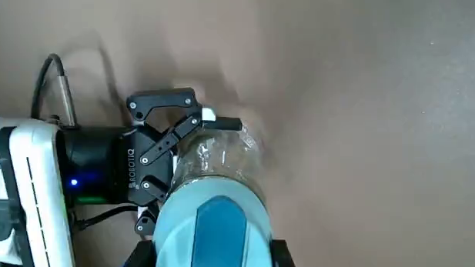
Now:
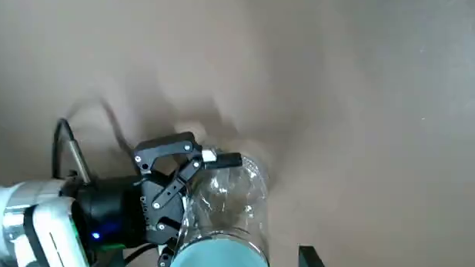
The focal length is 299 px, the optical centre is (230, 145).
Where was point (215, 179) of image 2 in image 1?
[211, 141]
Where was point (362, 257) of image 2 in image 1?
[344, 248]
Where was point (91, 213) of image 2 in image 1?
[73, 156]
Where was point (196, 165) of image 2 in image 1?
[194, 121]
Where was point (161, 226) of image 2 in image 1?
[145, 184]
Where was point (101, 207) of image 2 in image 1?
[84, 151]
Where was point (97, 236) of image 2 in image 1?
[75, 183]
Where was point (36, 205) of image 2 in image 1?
[15, 127]
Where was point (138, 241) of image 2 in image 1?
[118, 198]
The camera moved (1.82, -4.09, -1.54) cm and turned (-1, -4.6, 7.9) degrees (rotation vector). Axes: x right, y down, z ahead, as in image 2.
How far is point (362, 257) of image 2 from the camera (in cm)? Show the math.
In image 1: (344, 248)
Lens distortion: small
Without the rotation = (344, 248) rotated by (1, 4.6, -7.9) degrees = (385, 227)
Disparity in y = 227 - 257 = -30 px
Pixels from centre = 227 - 145 = 82 px
Depth = (focal length * move down - pixels from centre * move ahead) / disparity = (299 * (-4.09) - 82 * (-1.54)) / (-30) = (-1222.91 - (-126.28)) / (-30) = -1096.63 / (-30) = 36.6 cm
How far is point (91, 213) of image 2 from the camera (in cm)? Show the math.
In image 1: (73, 156)
Lens distortion: small
Without the rotation = (73, 156) rotated by (1, 4.6, -7.9) degrees = (105, 170)
Disparity in y = 170 - 213 = -43 px
Pixels from centre = 170 - 145 = 25 px
Depth = (focal length * move down - pixels from centre * move ahead) / disparity = (299 * (-4.09) - 25 * (-1.54)) / (-43) = (-1222.91 - (-38.5)) / (-43) = -1184.41 / (-43) = 27.5 cm
